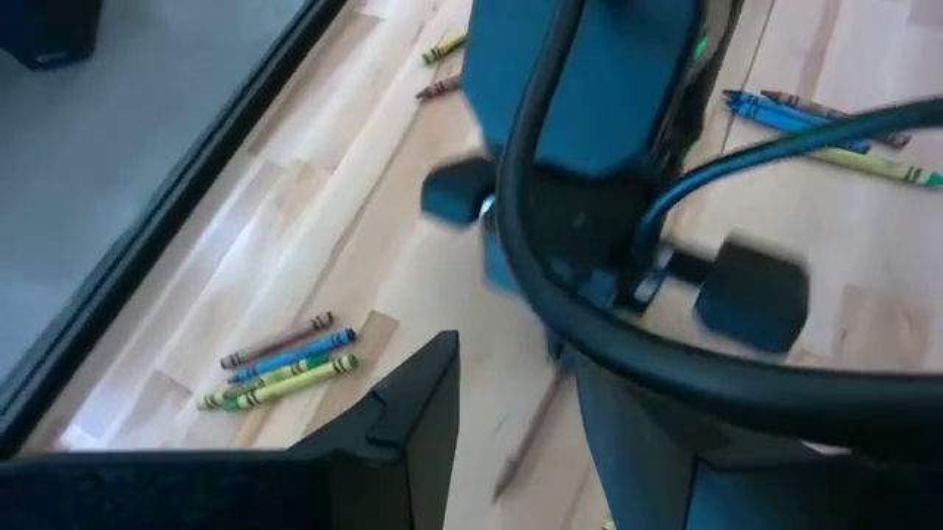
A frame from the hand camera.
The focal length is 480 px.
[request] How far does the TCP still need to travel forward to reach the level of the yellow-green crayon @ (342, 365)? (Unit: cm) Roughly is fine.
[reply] about 17cm
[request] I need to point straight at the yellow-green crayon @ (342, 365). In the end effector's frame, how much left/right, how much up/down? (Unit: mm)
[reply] left 97mm and down 108mm
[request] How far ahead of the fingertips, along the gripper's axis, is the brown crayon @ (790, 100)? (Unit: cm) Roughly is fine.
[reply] about 25cm
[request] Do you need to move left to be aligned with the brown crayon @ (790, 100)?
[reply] no
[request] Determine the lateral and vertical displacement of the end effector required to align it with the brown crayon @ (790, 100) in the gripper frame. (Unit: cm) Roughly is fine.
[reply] right 20cm and up 5cm
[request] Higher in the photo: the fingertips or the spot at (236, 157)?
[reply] the spot at (236, 157)
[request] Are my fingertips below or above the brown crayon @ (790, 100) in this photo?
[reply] below
